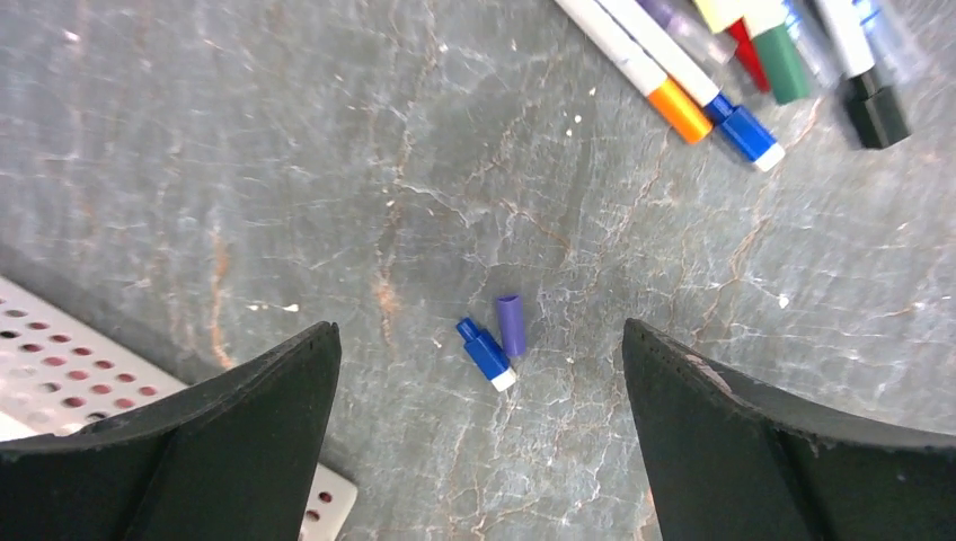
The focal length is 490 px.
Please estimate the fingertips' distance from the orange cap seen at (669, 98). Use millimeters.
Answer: Looks like 140 millimeters.
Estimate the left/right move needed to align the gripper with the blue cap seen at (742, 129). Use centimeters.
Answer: It comes to 11.3 centimeters to the right.
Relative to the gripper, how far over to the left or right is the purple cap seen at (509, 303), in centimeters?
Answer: It comes to 1.4 centimeters to the right.
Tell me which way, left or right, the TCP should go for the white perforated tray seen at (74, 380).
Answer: Left, as far as I can tell.
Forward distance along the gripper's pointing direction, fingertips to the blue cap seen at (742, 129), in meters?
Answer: About 0.098 meters along the axis.
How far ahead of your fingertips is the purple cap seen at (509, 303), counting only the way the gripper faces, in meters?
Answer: 0.063 meters ahead.
